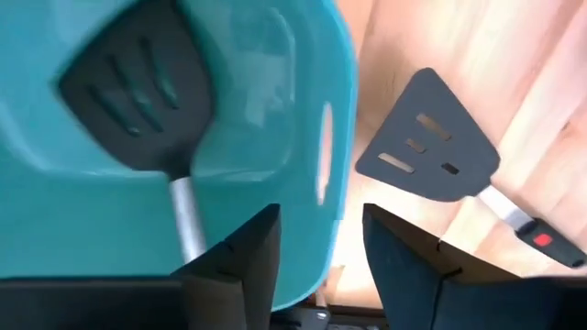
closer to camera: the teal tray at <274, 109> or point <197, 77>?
point <197, 77>
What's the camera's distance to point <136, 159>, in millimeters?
approximately 213 mm
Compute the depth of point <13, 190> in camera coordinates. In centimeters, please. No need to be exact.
approximately 24 cm
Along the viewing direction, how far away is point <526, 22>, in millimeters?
approximately 208 mm
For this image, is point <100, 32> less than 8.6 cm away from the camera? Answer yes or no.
no
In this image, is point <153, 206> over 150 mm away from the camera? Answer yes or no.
yes
